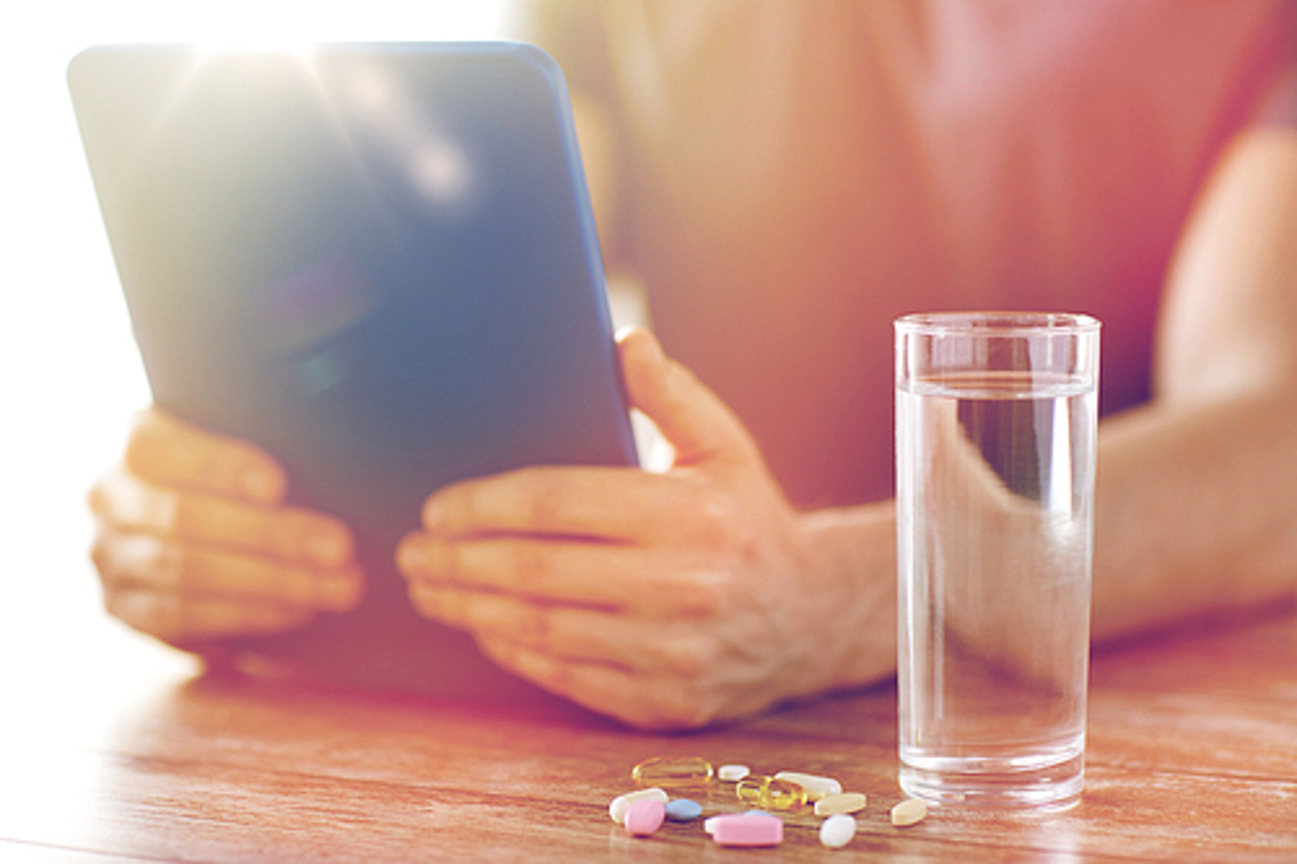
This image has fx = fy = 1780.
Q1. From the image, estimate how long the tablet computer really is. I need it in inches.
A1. 9.0

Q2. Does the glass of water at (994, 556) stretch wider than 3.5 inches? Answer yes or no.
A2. No.

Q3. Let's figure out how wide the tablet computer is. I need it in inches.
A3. 6.2

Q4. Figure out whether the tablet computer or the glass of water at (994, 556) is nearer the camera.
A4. glass of water

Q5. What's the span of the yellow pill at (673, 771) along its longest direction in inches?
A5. 1.0

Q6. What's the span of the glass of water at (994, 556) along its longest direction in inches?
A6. 5.5

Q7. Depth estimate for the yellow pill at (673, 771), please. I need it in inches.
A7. 21.3

